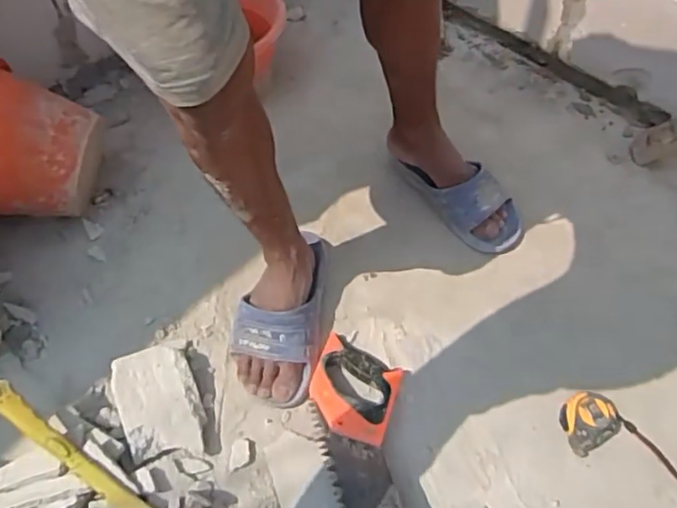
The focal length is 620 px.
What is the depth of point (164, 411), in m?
0.760
